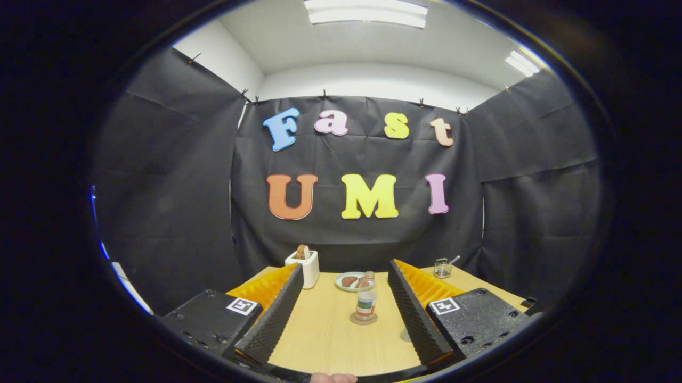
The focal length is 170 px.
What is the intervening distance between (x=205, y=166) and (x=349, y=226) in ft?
3.136

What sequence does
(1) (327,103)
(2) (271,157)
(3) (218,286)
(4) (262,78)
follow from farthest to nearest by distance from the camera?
1. (4) (262,78)
2. (1) (327,103)
3. (2) (271,157)
4. (3) (218,286)

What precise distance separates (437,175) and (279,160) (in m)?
1.080

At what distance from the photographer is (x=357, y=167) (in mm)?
1097

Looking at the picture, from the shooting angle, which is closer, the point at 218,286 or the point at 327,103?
the point at 218,286

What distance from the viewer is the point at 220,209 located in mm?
850

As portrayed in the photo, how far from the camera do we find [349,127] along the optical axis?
115.9cm

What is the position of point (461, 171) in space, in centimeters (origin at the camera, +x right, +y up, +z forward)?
(90.2, 24.5, 113.7)

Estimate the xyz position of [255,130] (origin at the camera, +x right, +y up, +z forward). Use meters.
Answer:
(-0.677, 0.580, 1.087)

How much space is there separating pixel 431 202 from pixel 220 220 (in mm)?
1337

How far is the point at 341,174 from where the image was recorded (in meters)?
1.077

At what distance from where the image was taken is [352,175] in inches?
42.34

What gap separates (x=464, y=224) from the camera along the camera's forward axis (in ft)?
3.460

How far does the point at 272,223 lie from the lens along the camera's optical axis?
3.209 feet

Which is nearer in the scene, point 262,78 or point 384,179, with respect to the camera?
point 384,179

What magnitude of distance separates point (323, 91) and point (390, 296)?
174.8 cm

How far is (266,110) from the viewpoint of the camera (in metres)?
1.140

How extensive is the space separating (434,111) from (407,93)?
0.393 metres

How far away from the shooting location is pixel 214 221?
797 mm

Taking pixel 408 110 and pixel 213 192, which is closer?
pixel 213 192

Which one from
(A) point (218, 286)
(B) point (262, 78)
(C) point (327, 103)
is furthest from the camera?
(B) point (262, 78)

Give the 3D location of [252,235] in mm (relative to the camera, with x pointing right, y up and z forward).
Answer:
(-591, -269, 967)

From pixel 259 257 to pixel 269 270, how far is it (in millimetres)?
158
